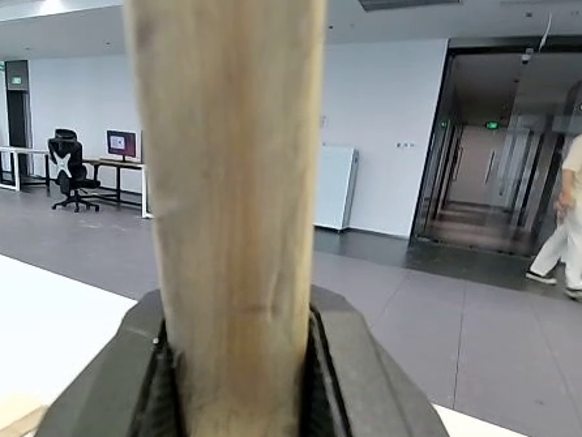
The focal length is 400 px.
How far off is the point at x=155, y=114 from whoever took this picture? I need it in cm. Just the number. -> 5.2
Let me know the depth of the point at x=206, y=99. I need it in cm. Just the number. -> 5.1
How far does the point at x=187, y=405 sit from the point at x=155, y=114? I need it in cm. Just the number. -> 4.9
